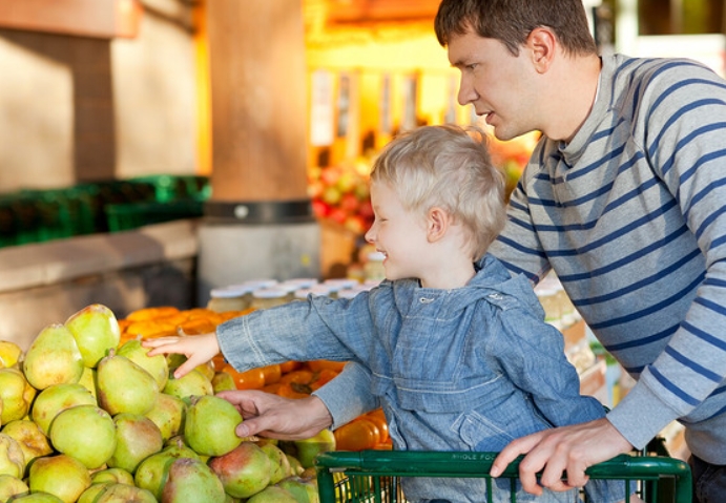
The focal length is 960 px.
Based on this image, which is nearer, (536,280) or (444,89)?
(536,280)

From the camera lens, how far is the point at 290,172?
601 cm

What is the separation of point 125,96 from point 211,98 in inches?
231

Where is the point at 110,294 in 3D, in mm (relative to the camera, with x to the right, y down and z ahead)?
(-1377, 235, 5262)

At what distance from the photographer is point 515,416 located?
176cm

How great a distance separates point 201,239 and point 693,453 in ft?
14.0

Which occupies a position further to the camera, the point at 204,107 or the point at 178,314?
the point at 204,107

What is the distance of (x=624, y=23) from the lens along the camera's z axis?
11.7 m

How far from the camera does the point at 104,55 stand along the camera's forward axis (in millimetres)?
10969

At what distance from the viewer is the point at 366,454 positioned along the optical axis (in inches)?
60.2

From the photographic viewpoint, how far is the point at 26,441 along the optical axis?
1941mm

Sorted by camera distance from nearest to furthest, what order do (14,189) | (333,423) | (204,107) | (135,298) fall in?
(333,423) < (135,298) < (14,189) < (204,107)

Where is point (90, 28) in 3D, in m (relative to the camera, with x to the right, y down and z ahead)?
(-2.38, -1.95, 8.44)

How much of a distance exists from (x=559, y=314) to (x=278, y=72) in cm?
293

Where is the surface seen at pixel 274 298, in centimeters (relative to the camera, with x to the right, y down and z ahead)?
(-32, 17, 347)

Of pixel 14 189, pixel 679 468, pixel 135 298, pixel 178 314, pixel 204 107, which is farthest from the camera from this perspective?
pixel 204 107

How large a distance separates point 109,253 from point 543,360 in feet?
13.0

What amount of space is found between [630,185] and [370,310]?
581 mm

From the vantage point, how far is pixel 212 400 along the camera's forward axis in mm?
2033

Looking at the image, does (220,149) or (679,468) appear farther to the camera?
(220,149)

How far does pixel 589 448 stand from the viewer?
1.53m

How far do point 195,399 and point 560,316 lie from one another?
1.82 m

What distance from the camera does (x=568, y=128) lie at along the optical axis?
6.66ft
